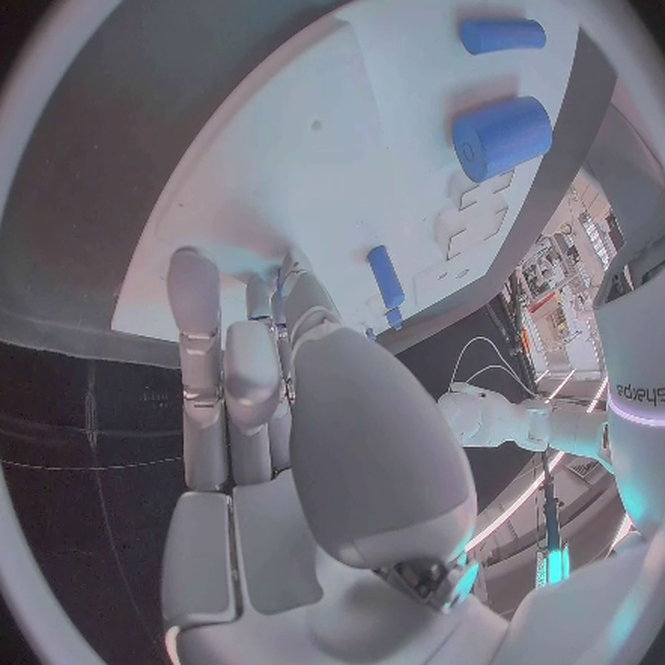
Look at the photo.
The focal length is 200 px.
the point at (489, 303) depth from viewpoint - 69.6 centimeters
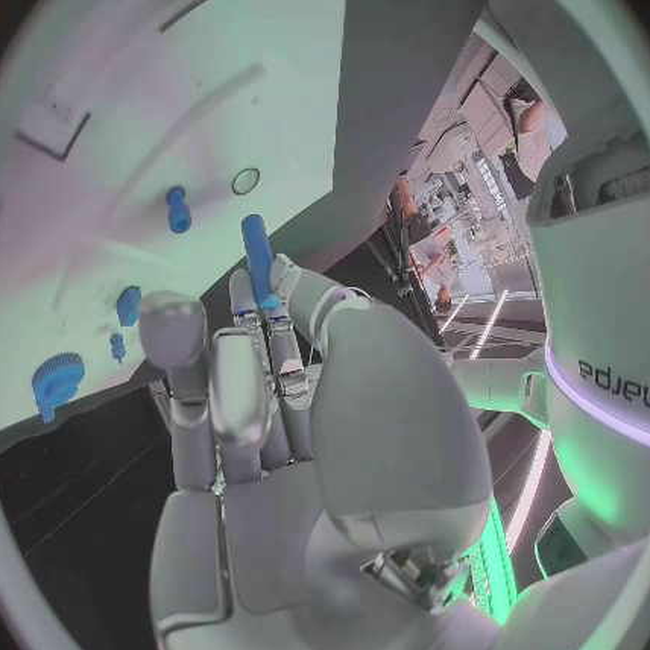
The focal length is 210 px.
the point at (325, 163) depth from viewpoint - 18.0 centimeters
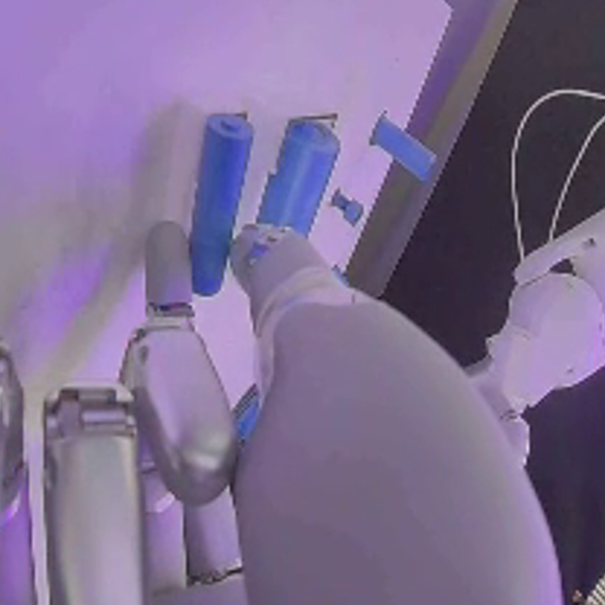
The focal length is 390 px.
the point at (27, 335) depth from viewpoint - 10.0 centimeters
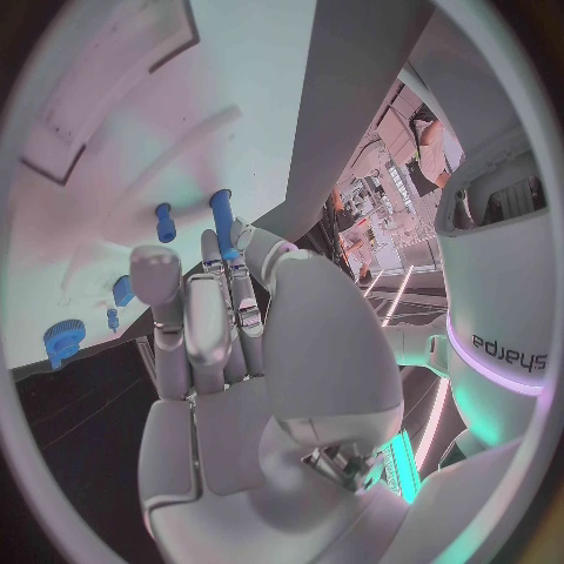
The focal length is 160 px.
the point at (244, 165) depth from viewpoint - 11.8 centimeters
